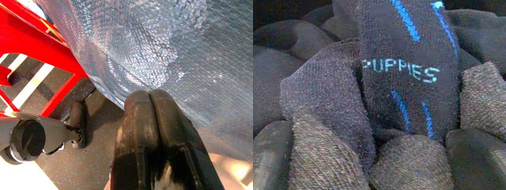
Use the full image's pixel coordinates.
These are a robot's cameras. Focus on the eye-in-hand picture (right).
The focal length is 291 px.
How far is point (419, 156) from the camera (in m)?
0.092
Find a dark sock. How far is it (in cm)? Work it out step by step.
Location: (404, 43)
Endpoints: (359, 40), (455, 36)
Size in the image = sqrt((455 - 359)**2 + (40 - 36)**2) = 96 px
Actual size ~ 3.4 cm
Distance from the camera = focal length * actual size / size in the image = 291 * 3.4 / 96 = 10.3 cm
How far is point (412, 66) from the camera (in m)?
0.101
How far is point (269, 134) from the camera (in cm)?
8.6
